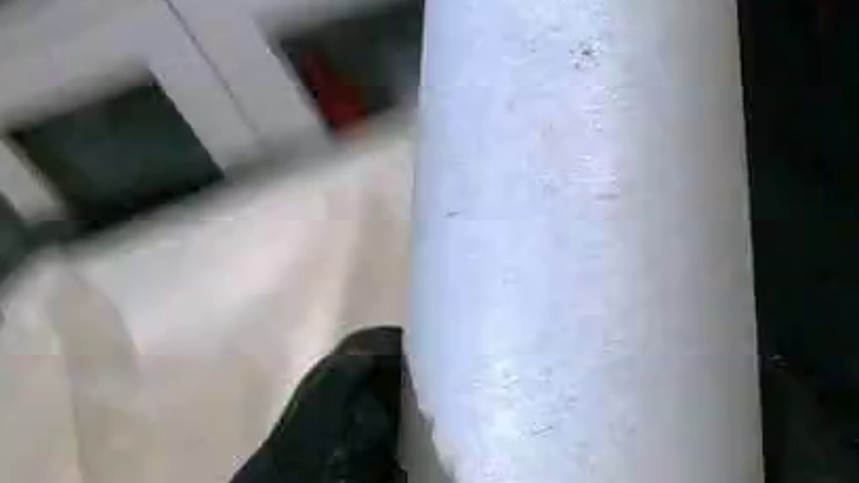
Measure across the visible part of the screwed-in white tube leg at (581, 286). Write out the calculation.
True size ≈ 3.6 cm
Opposite edges: (414, 286), (750, 286)
Apparent size = 750 - 414 = 336 px
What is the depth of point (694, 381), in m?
0.081
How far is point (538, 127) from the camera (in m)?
0.088
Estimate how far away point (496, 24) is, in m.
0.094
